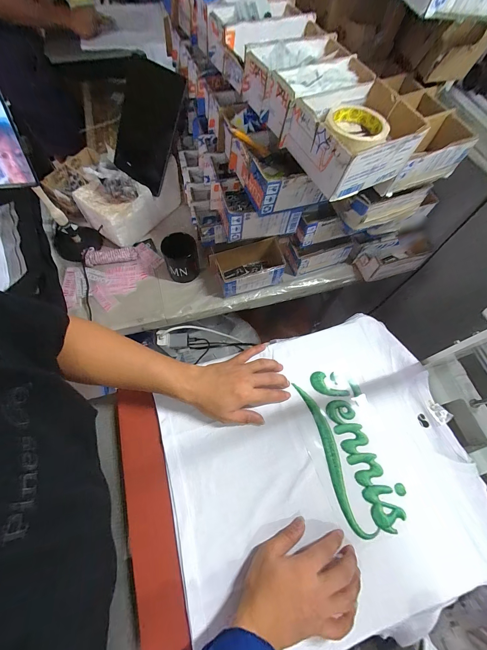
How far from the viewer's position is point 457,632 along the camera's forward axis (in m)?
0.736

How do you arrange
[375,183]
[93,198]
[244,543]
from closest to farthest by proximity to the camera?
[244,543]
[375,183]
[93,198]

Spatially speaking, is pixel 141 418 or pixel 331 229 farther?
pixel 331 229

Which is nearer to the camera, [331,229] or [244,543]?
[244,543]

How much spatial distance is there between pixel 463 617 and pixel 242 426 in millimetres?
950

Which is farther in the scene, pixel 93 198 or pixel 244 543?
pixel 93 198

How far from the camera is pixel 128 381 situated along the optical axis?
0.387m

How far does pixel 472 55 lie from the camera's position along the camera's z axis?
1.654 feet

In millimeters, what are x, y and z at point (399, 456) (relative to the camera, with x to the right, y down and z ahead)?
(250, 210, 438)

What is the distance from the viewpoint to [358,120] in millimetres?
441

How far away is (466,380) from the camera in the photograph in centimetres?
61.3

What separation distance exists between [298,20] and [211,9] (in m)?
0.153

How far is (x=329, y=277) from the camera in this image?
73.4 centimetres

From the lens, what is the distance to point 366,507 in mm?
402

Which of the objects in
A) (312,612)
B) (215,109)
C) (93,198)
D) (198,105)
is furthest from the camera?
(93,198)

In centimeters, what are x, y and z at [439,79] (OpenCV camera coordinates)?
(38.2, -47.8, 53.4)

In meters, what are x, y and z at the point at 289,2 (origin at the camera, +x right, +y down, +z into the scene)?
(0.083, -0.580, 0.493)

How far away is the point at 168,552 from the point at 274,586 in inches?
6.08

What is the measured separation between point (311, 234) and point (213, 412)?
0.457 metres

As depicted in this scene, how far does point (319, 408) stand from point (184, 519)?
0.856ft

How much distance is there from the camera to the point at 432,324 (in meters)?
0.753

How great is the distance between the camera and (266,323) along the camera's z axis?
3.870 feet

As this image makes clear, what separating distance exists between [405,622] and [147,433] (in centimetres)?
43.3
